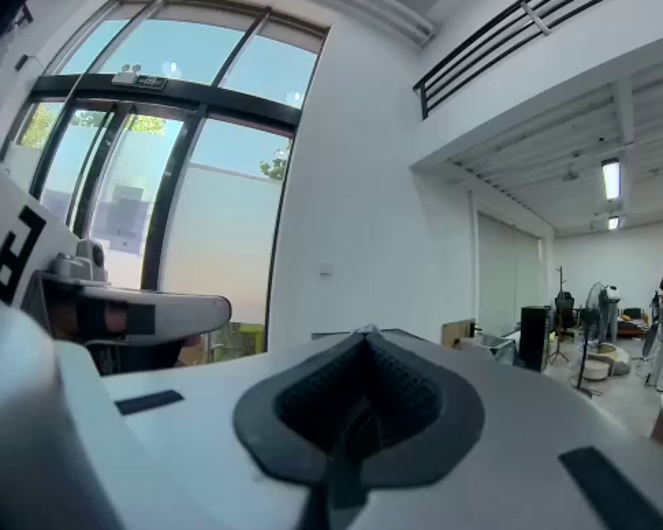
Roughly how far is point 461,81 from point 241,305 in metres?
2.954

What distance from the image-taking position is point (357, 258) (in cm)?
168.3

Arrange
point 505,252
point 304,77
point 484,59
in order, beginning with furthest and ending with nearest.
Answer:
point 505,252, point 304,77, point 484,59

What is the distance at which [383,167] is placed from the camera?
178.3 centimetres

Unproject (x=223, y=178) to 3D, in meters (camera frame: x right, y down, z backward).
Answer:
(-0.947, -0.707, -1.609)

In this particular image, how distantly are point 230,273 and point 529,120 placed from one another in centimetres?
289.6

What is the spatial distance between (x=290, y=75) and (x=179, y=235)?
194.5 cm

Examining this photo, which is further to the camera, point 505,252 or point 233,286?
point 505,252

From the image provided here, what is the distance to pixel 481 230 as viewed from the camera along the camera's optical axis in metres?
2.642

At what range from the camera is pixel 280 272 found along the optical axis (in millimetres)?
1468

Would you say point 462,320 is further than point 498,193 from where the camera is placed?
No

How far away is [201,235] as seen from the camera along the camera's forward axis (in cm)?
155.0

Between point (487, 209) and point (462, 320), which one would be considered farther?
point (487, 209)

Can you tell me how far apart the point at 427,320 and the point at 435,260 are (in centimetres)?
64.1

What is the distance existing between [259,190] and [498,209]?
3.476m

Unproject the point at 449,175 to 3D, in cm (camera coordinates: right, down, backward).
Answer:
(142.2, -108.3, -208.8)

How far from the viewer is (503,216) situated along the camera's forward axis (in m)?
2.752

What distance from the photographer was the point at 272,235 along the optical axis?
1728mm

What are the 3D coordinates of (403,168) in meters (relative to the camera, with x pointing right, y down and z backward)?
(0.731, -0.993, -1.875)

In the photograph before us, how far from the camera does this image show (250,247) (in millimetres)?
1667

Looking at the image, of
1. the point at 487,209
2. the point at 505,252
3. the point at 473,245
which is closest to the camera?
the point at 473,245

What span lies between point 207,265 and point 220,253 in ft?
0.471

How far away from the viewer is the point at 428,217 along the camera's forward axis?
1994mm
